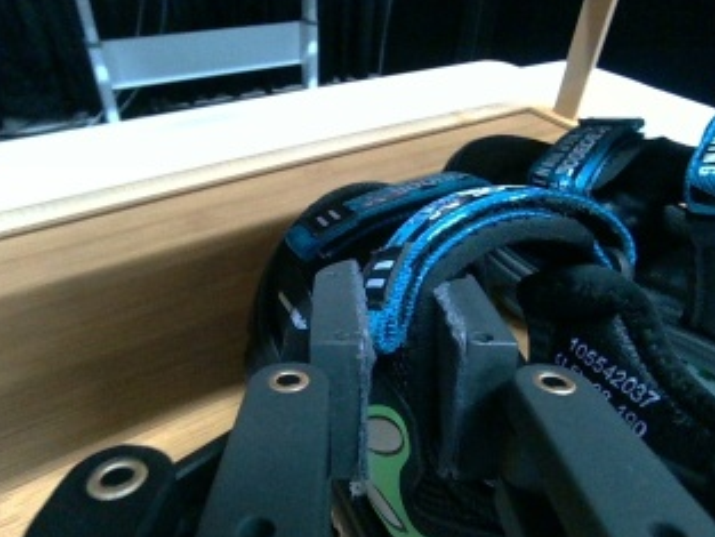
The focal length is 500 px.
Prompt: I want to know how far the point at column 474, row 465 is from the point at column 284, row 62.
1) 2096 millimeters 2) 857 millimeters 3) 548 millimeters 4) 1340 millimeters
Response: 1) 2096 millimeters

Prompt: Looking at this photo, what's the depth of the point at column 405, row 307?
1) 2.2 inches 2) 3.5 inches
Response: 2) 3.5 inches

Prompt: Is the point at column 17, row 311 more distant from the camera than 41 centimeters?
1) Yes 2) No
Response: 2) No

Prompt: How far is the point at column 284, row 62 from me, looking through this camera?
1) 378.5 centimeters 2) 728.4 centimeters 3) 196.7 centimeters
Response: 3) 196.7 centimeters

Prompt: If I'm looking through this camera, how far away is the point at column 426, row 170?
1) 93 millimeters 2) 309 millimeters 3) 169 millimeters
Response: 2) 309 millimeters

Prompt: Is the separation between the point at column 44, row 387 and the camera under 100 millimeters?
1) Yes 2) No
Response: 2) No

